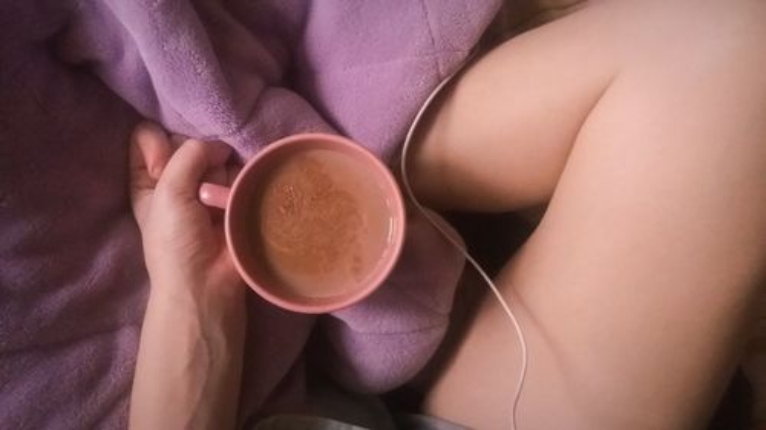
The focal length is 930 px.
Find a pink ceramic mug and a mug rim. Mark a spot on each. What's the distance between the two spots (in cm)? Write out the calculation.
Pink ceramic mug: at (245, 221), depth: about 51.0 cm
Mug rim: at (386, 256), depth: about 49.4 cm
Offset in the image plane: about 8.0 cm
Depth offset = 51.0 - 49.4 = 1.6 cm
Straight-line distance = sqrt(offset in the image plane^2 + depth offset^2) = sqrt(8.0^2 + 1.6^2) = 8.2 cm
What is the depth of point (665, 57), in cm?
53.8
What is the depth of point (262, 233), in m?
0.51
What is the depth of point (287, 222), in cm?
51.5
